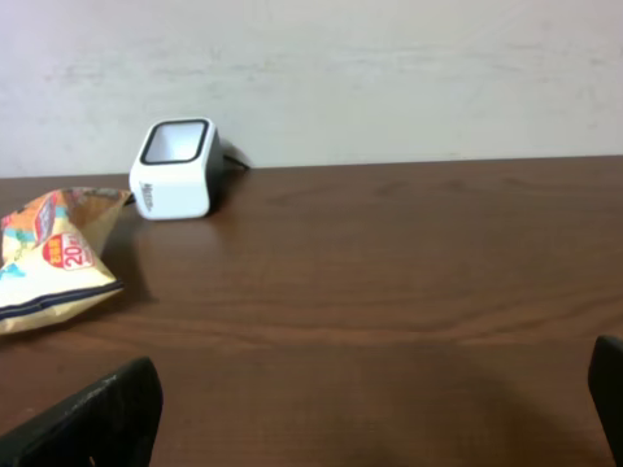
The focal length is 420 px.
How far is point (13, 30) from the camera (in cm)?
52.9
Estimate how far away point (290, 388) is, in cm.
28.5
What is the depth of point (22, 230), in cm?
39.4
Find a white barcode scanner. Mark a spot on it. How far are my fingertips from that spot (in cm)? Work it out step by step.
Where the fingertips would meet: at (362, 386), depth ≈ 9.5 cm
White barcode scanner: at (175, 177), depth ≈ 46.9 cm
Forward = object depth - fingertip depth = 46.9 - 9.5 = 37.4 cm
Right of the fingertips ≈ -20.9 cm
Down from the fingertips ≈ -9.6 cm
Straight-line distance = sqrt(forward^2 + right^2 + down^2) = sqrt(37.4^2 + (-20.9)^2 + (-9.6)^2) = 43.9 cm
